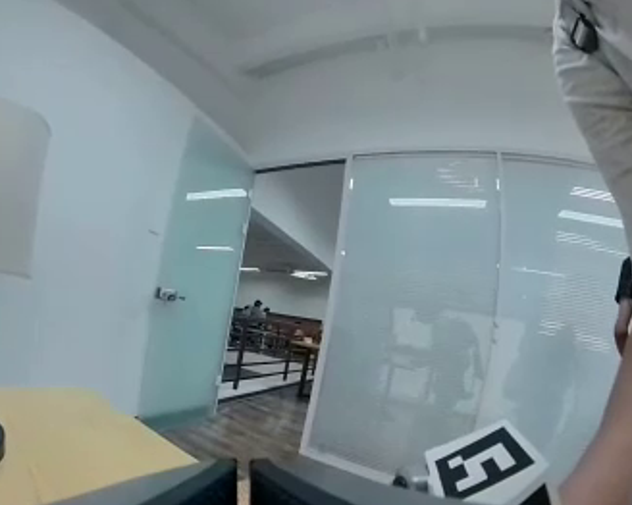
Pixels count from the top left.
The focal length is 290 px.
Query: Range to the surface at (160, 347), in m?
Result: 1.664m from the camera.
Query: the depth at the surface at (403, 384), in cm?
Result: About 179.9cm from the camera.
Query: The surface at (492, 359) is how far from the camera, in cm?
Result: The camera is 169.3cm from the surface at (492, 359).
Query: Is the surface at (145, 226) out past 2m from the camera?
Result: No
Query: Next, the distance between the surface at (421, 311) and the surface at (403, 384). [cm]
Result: About 48.6cm.
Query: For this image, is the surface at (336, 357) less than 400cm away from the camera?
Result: Yes
